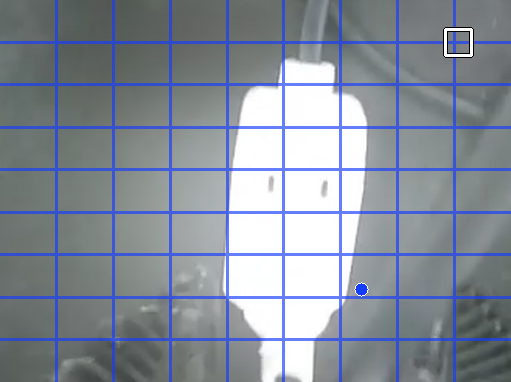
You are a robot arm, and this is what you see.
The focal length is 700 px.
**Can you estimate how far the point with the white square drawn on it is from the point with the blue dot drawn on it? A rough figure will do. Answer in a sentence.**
A straight line from the point with the blue dot drawn on it to the point with the white square drawn on it would be 7 cm long.

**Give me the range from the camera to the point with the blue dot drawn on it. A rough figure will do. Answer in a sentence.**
The photo places the point with the blue dot drawn on it at a depth of 19 cm.

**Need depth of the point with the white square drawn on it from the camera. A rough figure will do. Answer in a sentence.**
The estimated depth of the point with the white square drawn on it from the camera is 16 cm.

